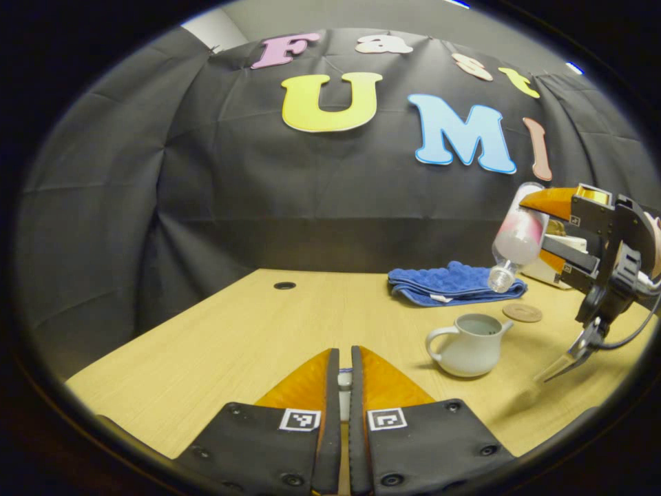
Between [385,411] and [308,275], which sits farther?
[308,275]

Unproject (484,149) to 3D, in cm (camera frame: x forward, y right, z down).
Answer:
(53.6, 51.0, -38.3)

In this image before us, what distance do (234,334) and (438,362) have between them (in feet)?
0.954

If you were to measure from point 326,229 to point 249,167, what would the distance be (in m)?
0.329

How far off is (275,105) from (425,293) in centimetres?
77.8

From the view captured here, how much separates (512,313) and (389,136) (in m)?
0.630

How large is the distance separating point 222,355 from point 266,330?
0.095 meters

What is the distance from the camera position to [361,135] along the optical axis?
58.4cm

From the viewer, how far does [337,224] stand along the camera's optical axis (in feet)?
2.080

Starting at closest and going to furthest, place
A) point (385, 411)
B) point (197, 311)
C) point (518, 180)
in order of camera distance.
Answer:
point (385, 411)
point (197, 311)
point (518, 180)

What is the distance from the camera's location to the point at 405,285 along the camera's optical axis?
44.3 cm

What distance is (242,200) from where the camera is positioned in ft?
2.082

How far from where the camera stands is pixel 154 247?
65.1cm

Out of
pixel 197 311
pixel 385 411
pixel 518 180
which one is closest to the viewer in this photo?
pixel 385 411

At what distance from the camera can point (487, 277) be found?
0.440 meters

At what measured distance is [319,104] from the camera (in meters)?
0.573

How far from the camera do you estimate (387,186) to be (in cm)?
60.1

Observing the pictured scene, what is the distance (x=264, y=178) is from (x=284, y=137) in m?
0.159

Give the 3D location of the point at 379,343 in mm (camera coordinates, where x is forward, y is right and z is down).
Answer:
(282, 68, 155)

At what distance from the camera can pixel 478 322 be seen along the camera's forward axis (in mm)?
211

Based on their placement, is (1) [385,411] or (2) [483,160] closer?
(1) [385,411]

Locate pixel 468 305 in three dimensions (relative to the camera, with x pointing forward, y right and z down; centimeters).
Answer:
(39.0, 29.5, 13.9)

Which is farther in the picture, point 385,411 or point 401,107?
point 401,107
